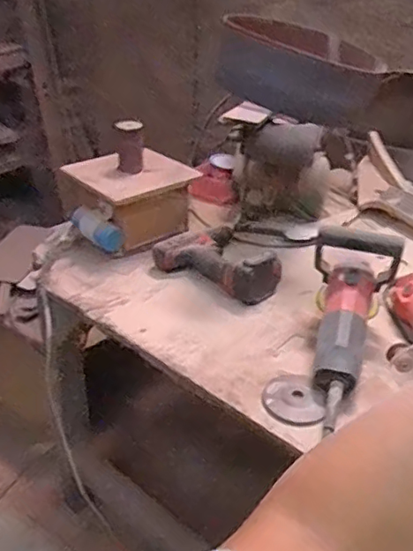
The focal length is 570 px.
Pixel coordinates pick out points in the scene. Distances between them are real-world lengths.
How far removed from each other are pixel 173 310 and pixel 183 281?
0.088 m

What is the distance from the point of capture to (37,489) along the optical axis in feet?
4.950

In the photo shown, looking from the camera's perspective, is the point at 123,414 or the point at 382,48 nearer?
the point at 382,48

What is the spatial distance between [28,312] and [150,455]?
1.740ft

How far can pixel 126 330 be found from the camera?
882 mm

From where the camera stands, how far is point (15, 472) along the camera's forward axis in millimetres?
1531

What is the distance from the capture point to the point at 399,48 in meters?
1.308

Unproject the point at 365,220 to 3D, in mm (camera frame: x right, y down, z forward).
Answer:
(335, -115, 1180)

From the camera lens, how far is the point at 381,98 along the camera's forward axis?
48.78 inches

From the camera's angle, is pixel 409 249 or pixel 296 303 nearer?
pixel 296 303

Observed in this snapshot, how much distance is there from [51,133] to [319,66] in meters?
1.176

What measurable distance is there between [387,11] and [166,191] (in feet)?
2.268

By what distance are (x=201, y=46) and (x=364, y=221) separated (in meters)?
0.807

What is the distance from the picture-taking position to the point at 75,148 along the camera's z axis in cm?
208.5

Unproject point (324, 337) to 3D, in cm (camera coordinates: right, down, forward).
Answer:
(16.0, 8.4, 76.4)

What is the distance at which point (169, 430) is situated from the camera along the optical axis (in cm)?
161.7

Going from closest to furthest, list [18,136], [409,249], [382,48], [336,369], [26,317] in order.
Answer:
[336,369]
[409,249]
[382,48]
[26,317]
[18,136]

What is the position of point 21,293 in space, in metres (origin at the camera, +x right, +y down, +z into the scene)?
(-0.501, 0.048, 1.554)

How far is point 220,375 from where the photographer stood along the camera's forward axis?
2.569ft

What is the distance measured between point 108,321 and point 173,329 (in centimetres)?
10.8

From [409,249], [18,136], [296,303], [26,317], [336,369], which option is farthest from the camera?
[18,136]

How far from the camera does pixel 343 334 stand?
74.4 centimetres

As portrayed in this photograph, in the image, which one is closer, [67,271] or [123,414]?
[67,271]
